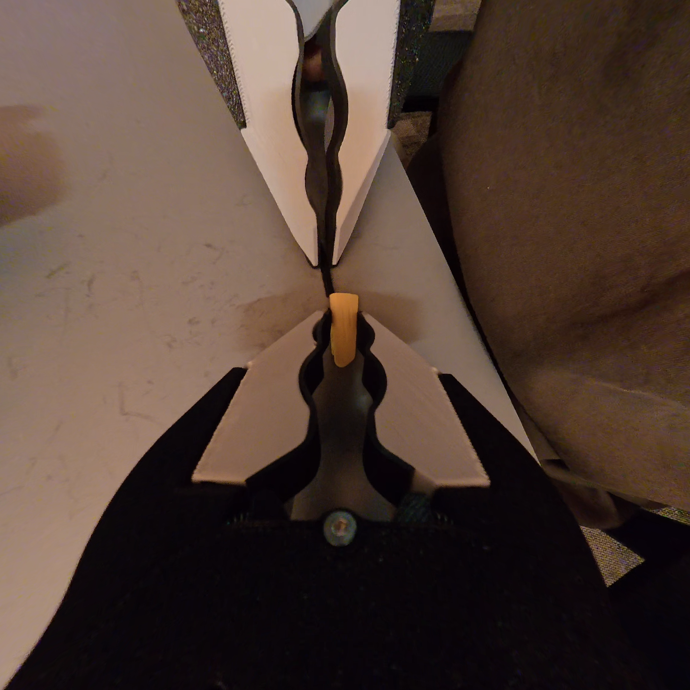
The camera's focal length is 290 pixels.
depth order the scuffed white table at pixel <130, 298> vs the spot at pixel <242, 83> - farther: The scuffed white table at pixel <130, 298>
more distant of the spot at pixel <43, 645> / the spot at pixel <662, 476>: The spot at pixel <662, 476>
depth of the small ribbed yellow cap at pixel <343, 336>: 14 cm
